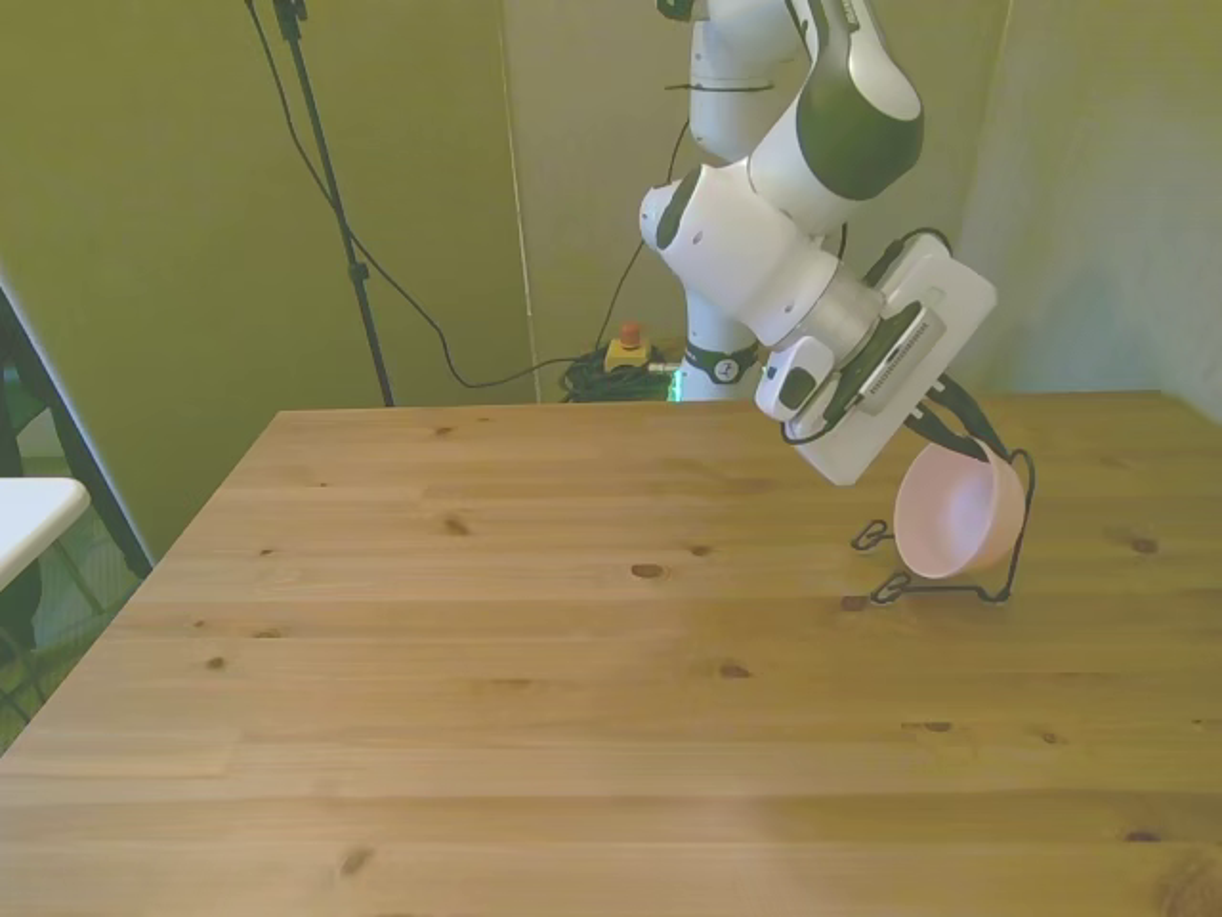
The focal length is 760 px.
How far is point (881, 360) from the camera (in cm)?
59.9
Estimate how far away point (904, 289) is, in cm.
58.6
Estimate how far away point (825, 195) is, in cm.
56.3
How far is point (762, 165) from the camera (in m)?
0.59
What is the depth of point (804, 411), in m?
0.59
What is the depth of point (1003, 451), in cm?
62.0
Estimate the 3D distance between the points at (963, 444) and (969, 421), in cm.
1.9
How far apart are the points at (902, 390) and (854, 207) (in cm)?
14.7
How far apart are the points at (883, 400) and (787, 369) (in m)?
0.08
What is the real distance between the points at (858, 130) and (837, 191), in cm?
4.7
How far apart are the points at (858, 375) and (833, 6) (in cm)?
27.7
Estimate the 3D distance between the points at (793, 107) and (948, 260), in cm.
16.6
